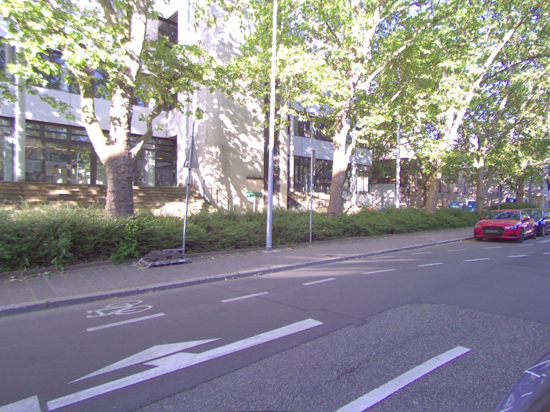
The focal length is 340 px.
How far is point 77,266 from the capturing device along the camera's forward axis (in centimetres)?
711

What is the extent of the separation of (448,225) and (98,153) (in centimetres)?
1855

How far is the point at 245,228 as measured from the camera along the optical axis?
1078 centimetres

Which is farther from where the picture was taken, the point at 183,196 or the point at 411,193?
the point at 411,193

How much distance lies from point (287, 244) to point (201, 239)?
3.14 metres

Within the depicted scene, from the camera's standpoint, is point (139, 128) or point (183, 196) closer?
point (183, 196)

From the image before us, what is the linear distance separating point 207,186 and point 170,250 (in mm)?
11023

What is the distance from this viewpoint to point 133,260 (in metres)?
7.90

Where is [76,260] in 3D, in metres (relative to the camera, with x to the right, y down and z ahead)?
(-4.30, 1.14, 7.23)

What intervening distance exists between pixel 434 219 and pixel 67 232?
1751cm

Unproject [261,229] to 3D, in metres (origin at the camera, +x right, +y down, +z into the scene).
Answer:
(-0.45, 0.75, 11.15)

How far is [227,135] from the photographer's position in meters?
19.2

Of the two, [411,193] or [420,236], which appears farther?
[411,193]

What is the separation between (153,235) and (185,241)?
859 millimetres

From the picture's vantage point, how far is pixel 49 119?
17.4 m

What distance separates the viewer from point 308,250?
10.6m

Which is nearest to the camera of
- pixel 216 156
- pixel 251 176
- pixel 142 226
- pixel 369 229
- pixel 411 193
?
pixel 142 226

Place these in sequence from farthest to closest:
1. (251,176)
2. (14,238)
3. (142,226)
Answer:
1. (251,176)
2. (142,226)
3. (14,238)

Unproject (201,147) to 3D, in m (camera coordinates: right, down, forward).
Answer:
(-4.12, -3.17, 18.96)

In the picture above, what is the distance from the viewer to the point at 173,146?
22272mm

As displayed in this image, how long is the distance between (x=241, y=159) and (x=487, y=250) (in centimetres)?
1285

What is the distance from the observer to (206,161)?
18911 millimetres

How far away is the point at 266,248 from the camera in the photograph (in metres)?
10.6
